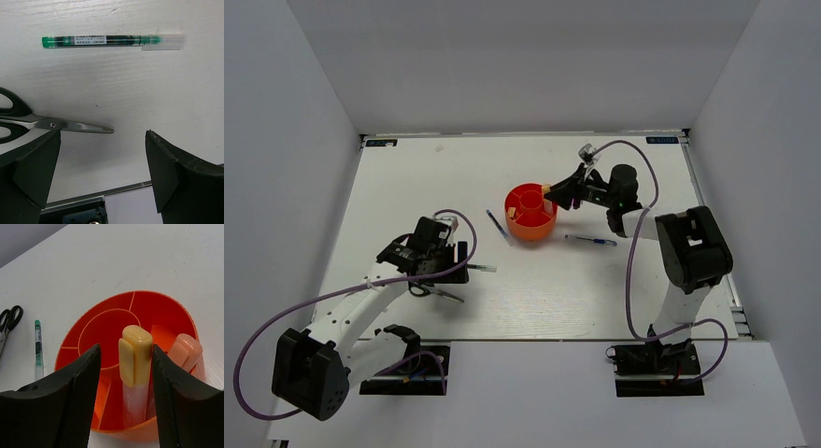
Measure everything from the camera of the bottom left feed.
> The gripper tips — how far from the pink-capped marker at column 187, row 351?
~2.0 in
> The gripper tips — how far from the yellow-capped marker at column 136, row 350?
~0.4 in
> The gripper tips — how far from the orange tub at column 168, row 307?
~4.0 in
